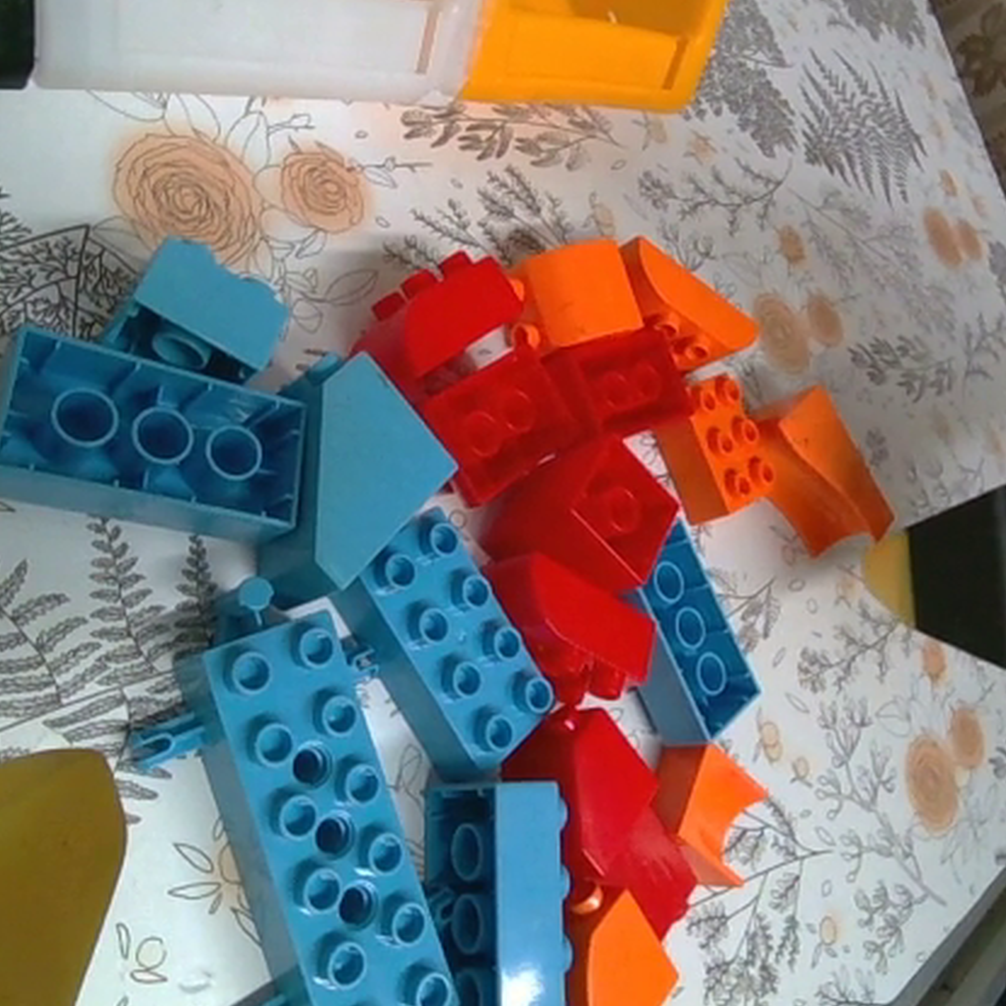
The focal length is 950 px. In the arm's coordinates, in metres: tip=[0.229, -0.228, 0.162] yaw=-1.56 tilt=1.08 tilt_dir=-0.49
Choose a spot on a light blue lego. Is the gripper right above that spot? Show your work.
Light blue lego: pixel (105, 432)
Spot straight below the gripper: (118, 836)
Error right in the image ≈ -0.024 m
Error up in the image ≈ 0.078 m
Image right, in the arm's axes = (cos(yaw), sin(yaw)) = (cos(-1.56), sin(-1.56)) = (0.011, -1.000)
Image up, in the arm's axes = (-sin(yaw), cos(yaw)) = (1.000, 0.011)
Move = error right × image right + error up × image up = -0.024 × (0.011, -1.000) + 0.078 × (1.000, 0.011) = (0.078, 0.025) m
New position = tip + move = (0.229, -0.228) + (0.078, 0.025) = (0.307, -0.203) m
Distance to move = √(0.078² + 0.025²) = 0.082 m
Lined up (within 0.02 m)? 0.082 ≥ 0.02, so no
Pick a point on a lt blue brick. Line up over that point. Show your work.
Lt blue brick: pixel (374, 461)
Spot straight below the gripper: (118, 836)
Error right in the image ≈ 0.034 m
Error up in the image ≈ 0.083 m
Image right, in the arm's axes = (cos(yaw), sin(yaw)) = (cos(-1.56), sin(-1.56)) = (0.011, -1.000)
Image up, in the arm's axes = (-sin(yaw), cos(yaw)) = (1.000, 0.011)
Move = error right × image right + error up × image up = 0.034 × (0.011, -1.000) + 0.083 × (1.000, 0.011) = (0.083, -0.033) m
New position = tip + move = (0.229, -0.228) + (0.083, -0.033) = (0.312, -0.261) m
Distance to move = √(0.083² + (-0.033)²) = 0.089 m
Lined up already (within 0.02 m)? 0.089 ≥ 0.02, so no
